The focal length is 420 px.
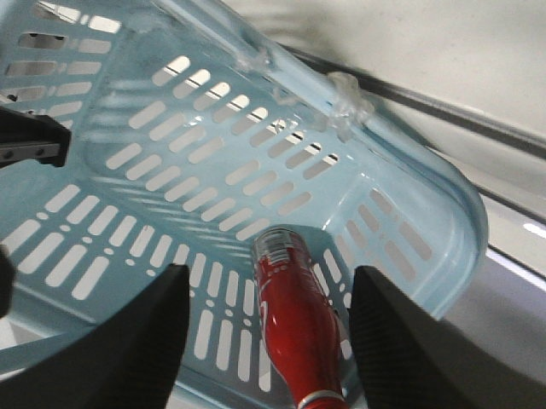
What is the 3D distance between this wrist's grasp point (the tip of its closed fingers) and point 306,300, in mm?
157

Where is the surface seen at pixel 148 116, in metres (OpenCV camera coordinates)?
(-0.105, -0.064, 0.356)

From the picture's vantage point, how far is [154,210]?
0.36 meters

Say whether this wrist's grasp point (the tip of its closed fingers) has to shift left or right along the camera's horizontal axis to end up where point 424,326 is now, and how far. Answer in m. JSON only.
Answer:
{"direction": "right", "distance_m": 0.030}

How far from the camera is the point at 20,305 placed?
0.24 meters

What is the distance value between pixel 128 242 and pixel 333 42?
0.703 ft

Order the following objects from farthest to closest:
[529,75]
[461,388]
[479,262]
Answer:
[479,262], [529,75], [461,388]

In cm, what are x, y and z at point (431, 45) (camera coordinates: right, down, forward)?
(7.6, -7.0, 20.2)

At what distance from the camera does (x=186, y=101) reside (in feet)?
1.18

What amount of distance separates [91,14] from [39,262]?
0.17 meters

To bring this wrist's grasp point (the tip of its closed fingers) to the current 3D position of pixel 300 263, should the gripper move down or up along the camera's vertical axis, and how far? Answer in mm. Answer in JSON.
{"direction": "down", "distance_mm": 22}

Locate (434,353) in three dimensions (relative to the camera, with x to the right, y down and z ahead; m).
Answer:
(0.029, 0.029, 0.075)

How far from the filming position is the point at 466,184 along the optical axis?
0.19m

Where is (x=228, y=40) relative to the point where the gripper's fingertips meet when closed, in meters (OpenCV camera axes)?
(-0.017, -0.088, 0.041)

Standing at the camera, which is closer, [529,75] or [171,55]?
[529,75]

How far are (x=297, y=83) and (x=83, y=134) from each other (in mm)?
234

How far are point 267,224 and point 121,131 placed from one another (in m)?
0.14

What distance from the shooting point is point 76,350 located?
0.242 ft

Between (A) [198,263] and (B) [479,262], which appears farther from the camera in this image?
(A) [198,263]

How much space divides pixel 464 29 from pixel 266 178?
0.22 m

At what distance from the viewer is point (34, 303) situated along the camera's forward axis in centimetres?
24.4

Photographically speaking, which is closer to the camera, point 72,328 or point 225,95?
point 72,328

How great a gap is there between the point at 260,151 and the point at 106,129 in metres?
0.13

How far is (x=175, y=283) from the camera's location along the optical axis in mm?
102

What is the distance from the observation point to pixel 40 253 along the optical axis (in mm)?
276

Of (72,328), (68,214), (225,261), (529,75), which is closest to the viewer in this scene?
(529,75)

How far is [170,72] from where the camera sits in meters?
0.35
